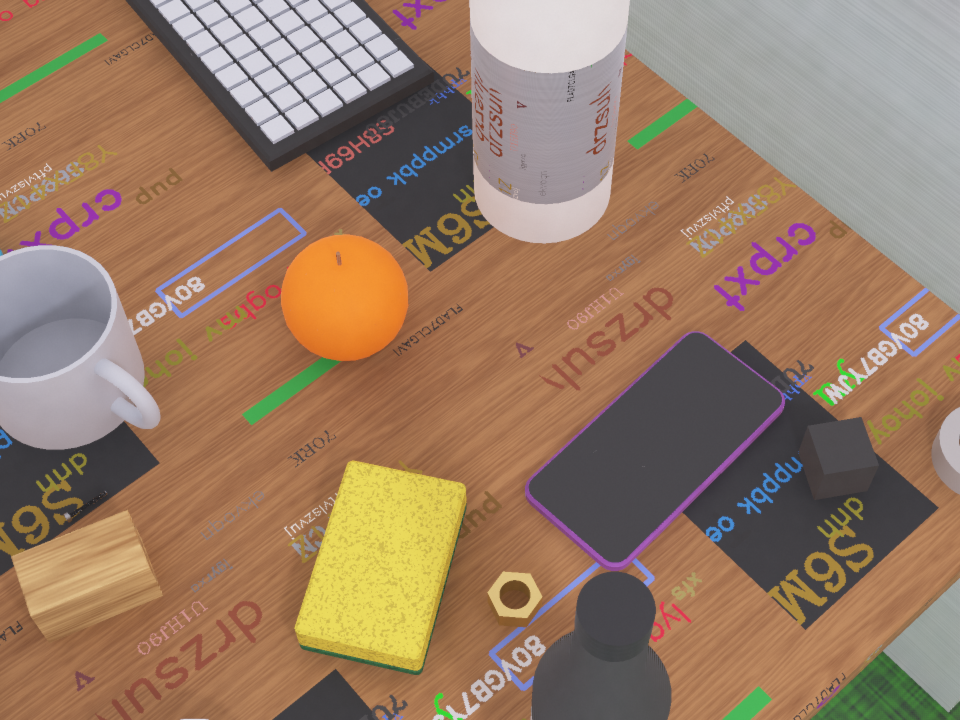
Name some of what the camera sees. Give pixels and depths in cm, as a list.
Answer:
- sponge (382, 568): 79.4 cm
- cube (838, 458): 82.0 cm

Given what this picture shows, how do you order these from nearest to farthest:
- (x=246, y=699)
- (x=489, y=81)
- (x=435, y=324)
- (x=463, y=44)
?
(x=246, y=699) < (x=489, y=81) < (x=435, y=324) < (x=463, y=44)

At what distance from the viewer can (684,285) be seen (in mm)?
921

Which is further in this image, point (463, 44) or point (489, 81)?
point (463, 44)

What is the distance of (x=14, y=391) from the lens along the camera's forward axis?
31.85 inches

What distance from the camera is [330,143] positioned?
98.4cm

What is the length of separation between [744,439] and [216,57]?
43.9cm

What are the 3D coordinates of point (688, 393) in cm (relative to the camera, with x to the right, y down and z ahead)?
(12.2, 2.0, 87.0)

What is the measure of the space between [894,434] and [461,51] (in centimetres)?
39.5

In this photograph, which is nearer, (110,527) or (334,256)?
(110,527)

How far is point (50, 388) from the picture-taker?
81.0 cm

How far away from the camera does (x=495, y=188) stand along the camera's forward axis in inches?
35.87

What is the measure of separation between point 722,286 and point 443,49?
26.6 cm

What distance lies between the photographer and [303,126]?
97.2 centimetres

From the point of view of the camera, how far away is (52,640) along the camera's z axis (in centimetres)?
80.0

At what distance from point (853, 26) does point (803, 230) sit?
20.1 centimetres

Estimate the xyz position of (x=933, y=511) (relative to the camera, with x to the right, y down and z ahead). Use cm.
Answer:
(25.5, 8.5, 83.7)

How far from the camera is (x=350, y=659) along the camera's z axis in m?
0.792
